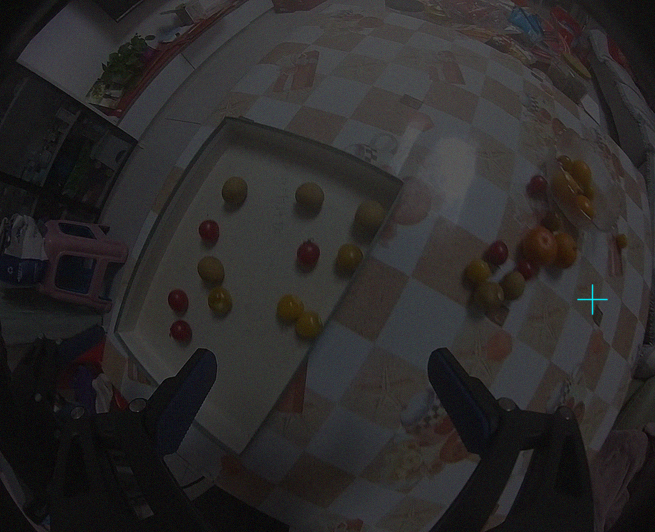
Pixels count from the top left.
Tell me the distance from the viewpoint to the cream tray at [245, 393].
Close to 22.6 cm.
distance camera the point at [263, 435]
Maybe 22.1 cm.
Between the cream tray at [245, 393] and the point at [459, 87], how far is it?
The distance is about 44.3 cm.
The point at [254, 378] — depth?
Maybe 22.5 cm.
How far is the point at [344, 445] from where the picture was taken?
Maybe 20.7 cm.
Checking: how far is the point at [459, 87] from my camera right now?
Its depth is about 21.7 cm.
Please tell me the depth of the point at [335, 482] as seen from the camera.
Close to 20.2 cm.
